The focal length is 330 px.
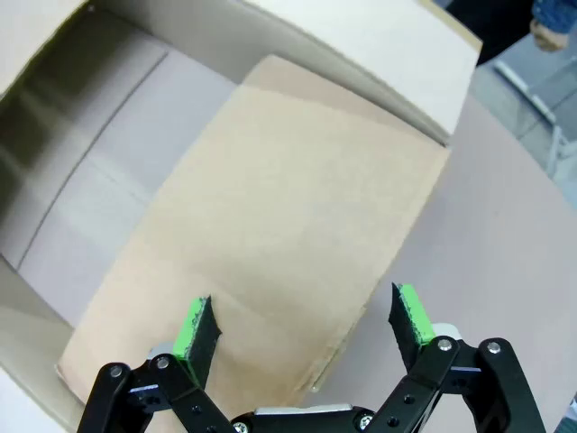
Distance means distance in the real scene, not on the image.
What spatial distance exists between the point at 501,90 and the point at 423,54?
1614 mm

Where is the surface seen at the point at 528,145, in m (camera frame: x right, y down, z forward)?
(1.204, -0.393, 1.310)

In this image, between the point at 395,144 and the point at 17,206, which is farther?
the point at 17,206

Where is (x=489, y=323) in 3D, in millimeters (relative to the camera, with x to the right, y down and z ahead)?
(188, 94, 260)

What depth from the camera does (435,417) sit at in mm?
245

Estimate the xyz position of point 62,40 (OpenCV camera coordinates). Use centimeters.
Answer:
(-22.8, -18.5, 23.7)

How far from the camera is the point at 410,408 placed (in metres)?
0.07

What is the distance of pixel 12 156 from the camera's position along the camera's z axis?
22.0 centimetres

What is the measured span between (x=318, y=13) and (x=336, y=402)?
27.5cm

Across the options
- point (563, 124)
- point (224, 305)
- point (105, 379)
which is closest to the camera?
point (105, 379)

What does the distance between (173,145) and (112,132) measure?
2.24 inches

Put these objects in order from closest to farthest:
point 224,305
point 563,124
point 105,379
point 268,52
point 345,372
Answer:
1. point 105,379
2. point 224,305
3. point 268,52
4. point 345,372
5. point 563,124

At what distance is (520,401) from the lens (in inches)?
2.55

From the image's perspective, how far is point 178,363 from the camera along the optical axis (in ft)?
0.32

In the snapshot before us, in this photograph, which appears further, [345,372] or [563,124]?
[563,124]

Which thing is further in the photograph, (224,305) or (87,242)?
(87,242)

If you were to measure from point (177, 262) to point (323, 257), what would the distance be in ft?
0.23

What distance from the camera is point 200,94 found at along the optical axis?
24.9cm

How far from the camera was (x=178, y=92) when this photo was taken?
0.25 meters

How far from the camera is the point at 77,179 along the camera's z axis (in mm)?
229

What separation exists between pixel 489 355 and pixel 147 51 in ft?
1.04

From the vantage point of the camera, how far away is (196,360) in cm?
10.8

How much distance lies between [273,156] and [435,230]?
17.0cm
